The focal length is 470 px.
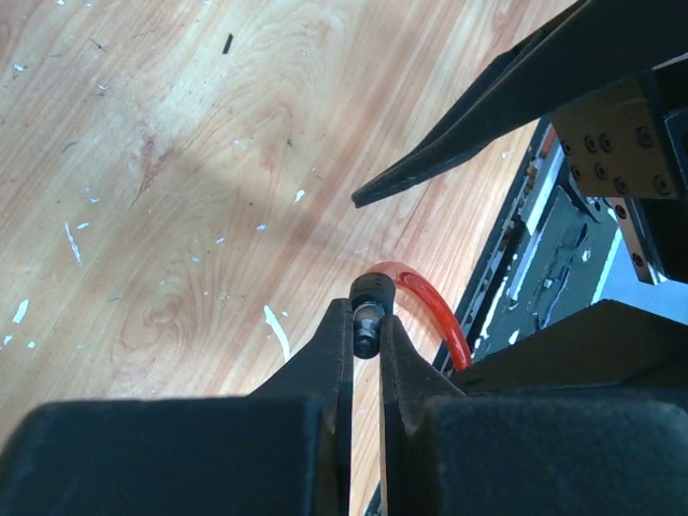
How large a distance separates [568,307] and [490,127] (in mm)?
307

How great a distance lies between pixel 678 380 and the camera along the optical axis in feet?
0.387

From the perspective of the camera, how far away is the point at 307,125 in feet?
0.780

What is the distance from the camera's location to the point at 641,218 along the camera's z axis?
0.500ft

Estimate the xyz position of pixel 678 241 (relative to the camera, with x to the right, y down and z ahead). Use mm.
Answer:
(111, -6, 145)

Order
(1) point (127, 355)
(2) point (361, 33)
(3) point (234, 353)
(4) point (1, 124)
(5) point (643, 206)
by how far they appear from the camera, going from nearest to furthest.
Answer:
1. (5) point (643, 206)
2. (4) point (1, 124)
3. (1) point (127, 355)
4. (3) point (234, 353)
5. (2) point (361, 33)

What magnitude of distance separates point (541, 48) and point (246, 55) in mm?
152

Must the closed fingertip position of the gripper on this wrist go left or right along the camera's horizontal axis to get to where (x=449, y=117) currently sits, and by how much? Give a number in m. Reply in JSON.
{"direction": "right", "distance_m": 0.029}

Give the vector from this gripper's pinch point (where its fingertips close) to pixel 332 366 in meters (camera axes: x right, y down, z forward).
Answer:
(-0.012, 0.002, -0.052)

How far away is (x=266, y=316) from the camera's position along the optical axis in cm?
23.4

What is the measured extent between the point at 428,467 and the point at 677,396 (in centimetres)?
11.6

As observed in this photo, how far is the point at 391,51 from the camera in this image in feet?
0.861

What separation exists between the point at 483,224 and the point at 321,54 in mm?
156

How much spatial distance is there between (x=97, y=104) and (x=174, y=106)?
2.9 cm

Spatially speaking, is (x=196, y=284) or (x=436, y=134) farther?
(x=196, y=284)

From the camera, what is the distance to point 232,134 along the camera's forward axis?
21.7 centimetres

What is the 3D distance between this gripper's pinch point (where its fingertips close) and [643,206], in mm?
99

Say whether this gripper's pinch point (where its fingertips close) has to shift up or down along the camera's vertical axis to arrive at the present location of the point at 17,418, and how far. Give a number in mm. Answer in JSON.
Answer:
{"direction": "down", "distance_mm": 41}

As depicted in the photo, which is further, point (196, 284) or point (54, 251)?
point (196, 284)

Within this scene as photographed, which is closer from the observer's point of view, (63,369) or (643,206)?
(643,206)

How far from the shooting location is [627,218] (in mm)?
159

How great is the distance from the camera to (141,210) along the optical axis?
0.652 feet

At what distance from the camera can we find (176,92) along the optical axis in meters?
0.202

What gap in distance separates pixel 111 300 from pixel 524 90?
0.173 m

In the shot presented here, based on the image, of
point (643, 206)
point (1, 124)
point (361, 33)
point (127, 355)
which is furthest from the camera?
point (361, 33)

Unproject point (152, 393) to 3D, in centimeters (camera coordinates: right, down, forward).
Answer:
(-8.4, 6.0, 20.7)

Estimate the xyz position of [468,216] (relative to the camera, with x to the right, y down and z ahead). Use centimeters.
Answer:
(8.4, -2.8, 30.8)
